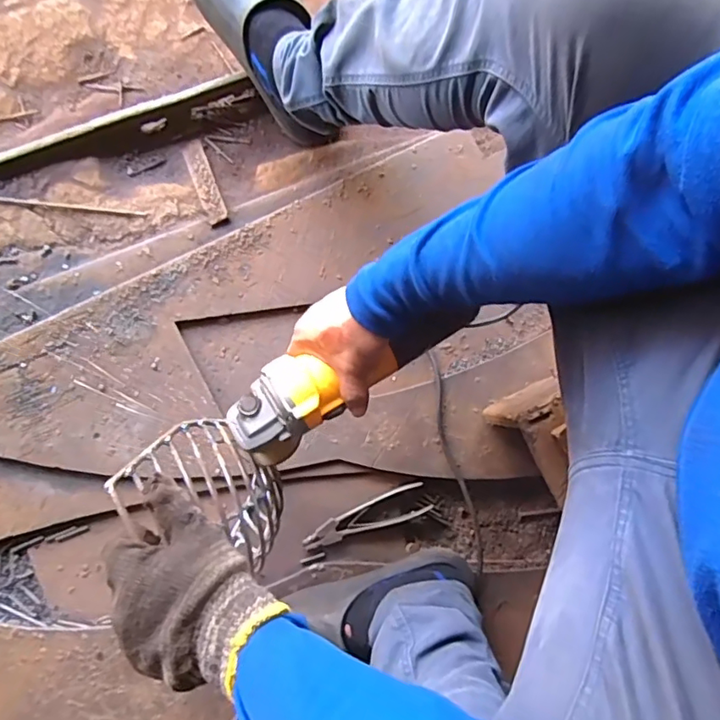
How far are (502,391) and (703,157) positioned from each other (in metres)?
0.45

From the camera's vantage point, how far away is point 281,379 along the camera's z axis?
1.624 feet

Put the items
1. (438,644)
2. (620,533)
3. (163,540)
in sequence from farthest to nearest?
(438,644) → (163,540) → (620,533)

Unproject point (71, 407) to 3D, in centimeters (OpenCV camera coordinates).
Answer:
(-34.0, 5.6, 64.8)

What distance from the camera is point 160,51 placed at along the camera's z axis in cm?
73.9

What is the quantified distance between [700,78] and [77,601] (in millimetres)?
759

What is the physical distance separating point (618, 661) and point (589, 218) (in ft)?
0.85

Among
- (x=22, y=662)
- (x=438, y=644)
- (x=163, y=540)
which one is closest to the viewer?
(x=163, y=540)

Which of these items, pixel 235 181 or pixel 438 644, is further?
pixel 235 181

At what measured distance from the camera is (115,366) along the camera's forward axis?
0.66 m

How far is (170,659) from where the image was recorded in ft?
1.29

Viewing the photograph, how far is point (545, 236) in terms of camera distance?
13.74 inches

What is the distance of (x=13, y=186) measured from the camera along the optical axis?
2.248 feet

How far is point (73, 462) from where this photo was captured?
0.65 meters

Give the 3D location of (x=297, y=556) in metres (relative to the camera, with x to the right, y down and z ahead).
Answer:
(-0.077, 0.241, 0.678)

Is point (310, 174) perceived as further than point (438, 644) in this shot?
Yes

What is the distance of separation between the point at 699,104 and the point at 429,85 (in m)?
0.25

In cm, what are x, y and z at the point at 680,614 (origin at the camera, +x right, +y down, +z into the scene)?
(18.5, 14.7, 31.8)

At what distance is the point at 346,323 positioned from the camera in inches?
18.26

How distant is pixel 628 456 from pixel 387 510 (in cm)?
37.1

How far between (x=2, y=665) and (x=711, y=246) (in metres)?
0.79

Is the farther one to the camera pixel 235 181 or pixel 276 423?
pixel 235 181

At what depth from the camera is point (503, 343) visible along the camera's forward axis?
716 mm
